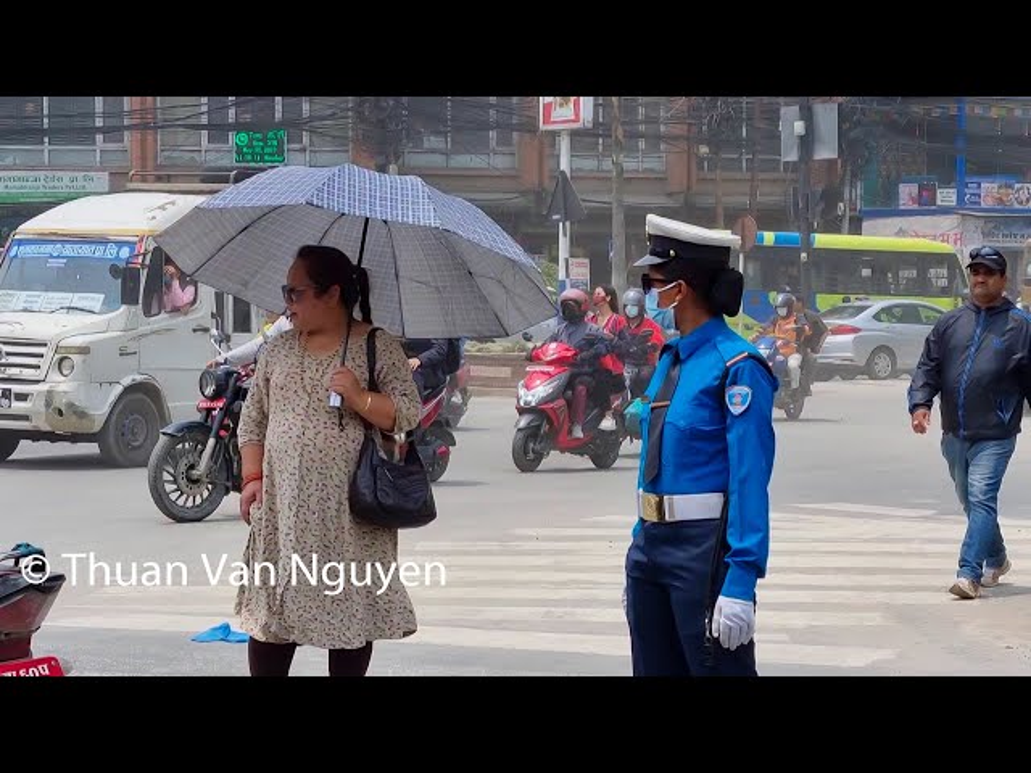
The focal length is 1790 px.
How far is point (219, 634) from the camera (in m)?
7.594
